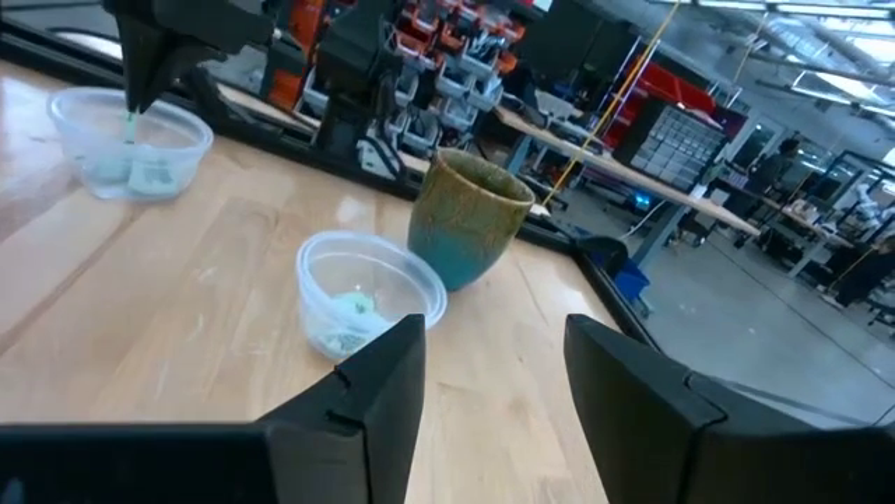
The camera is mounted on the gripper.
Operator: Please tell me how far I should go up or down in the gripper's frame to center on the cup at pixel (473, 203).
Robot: Down by 3.6 cm.
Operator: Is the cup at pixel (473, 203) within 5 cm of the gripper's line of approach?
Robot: Yes.
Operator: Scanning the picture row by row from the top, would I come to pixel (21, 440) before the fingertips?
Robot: No.
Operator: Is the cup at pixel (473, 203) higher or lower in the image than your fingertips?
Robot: Higher.
